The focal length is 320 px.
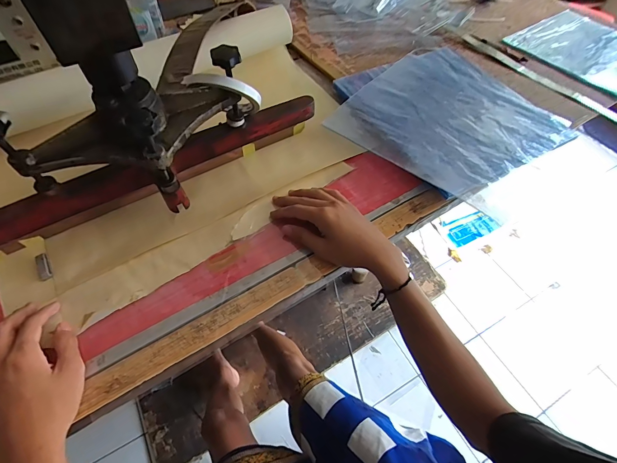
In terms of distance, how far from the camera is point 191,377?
103.6 cm

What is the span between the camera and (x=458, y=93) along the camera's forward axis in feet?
1.896

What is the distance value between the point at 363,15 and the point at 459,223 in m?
0.981

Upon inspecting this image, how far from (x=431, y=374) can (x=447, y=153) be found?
1.021ft

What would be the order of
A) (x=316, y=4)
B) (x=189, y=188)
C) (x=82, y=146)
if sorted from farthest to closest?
1. (x=316, y=4)
2. (x=189, y=188)
3. (x=82, y=146)

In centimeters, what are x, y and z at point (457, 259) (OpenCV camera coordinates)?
(63.9, 12.1, 139.0)

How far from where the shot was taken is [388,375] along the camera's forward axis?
3.733ft

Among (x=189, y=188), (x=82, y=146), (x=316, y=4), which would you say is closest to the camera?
(x=82, y=146)

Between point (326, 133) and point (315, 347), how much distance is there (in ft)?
2.934

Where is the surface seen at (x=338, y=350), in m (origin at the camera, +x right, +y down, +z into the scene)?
(0.110, 0.435, 1.187)

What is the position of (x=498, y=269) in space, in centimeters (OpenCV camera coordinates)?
(83.9, 16.6, 143.0)

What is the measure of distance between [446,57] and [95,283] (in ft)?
2.324

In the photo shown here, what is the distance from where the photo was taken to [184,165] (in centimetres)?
45.4

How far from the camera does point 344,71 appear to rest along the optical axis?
62.9 cm

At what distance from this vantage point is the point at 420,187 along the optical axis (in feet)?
1.540

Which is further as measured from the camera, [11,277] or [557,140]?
[557,140]

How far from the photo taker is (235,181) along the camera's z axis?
47.8 cm

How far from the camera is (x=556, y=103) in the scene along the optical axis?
63.2 cm

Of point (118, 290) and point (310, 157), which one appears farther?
point (310, 157)

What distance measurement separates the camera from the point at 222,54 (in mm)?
369

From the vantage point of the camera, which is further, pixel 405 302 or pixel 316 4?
pixel 316 4

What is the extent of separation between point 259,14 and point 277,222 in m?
0.405

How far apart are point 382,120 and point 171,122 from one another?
32.6cm
